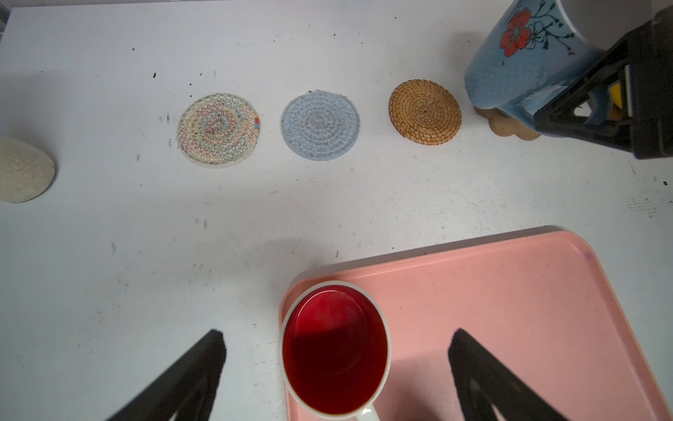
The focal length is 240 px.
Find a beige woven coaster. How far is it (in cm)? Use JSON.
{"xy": [426, 117], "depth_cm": 34.3}
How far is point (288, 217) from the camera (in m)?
0.29
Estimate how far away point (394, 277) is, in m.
0.27
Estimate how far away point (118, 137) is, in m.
0.30
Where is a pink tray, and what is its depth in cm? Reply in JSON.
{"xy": [524, 291], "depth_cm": 27.8}
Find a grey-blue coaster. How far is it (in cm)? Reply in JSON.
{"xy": [321, 119], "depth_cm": 32.7}
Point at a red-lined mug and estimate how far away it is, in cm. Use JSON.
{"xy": [335, 334], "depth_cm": 24.4}
